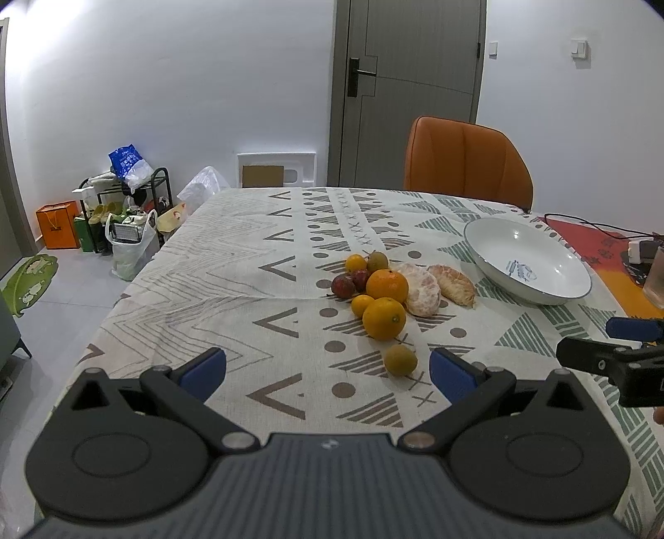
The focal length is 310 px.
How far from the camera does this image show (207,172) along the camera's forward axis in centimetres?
153.0

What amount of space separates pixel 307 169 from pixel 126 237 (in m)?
1.101

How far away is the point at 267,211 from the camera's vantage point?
19.62 inches

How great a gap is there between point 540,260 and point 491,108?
1.464 metres

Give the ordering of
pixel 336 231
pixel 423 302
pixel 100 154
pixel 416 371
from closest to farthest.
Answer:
pixel 416 371 < pixel 423 302 < pixel 336 231 < pixel 100 154

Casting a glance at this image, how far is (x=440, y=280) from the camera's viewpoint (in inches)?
13.45

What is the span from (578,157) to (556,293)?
94.1cm

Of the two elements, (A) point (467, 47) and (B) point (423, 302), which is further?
(A) point (467, 47)

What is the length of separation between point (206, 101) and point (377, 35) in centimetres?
102.4

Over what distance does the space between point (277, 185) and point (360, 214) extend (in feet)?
4.365

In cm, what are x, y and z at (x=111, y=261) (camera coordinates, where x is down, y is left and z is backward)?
(-10.0, 139.4, -162.1)

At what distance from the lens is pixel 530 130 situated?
1.097 m

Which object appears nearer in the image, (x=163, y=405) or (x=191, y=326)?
(x=163, y=405)

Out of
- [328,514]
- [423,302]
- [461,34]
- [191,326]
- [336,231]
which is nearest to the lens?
[328,514]

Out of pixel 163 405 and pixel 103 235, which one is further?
pixel 103 235

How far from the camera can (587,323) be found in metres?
0.297

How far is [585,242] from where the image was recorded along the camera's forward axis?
523 mm

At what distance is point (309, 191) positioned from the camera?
1.905 feet

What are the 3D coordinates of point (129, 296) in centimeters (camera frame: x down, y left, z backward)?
(2.2, 22.6, -29.6)

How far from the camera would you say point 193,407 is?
69mm

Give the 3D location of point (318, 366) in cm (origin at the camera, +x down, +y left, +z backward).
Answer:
(7.4, 0.9, -24.7)

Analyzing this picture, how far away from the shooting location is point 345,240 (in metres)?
0.418

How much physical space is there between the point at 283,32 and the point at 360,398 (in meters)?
1.766
